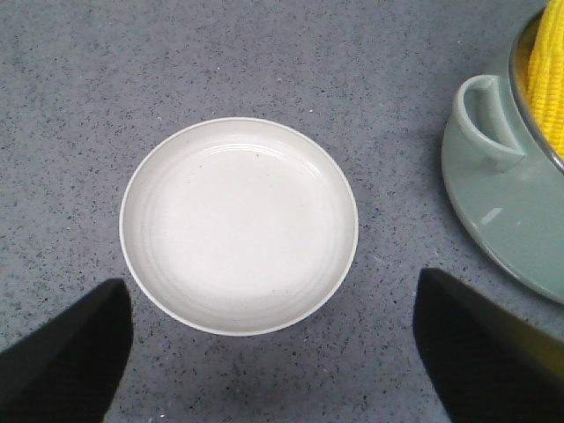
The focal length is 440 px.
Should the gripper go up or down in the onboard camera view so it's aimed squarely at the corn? up
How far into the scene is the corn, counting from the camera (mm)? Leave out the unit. 317
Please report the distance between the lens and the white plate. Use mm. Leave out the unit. 375
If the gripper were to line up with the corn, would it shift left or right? right
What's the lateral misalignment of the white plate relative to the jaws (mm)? 24 left
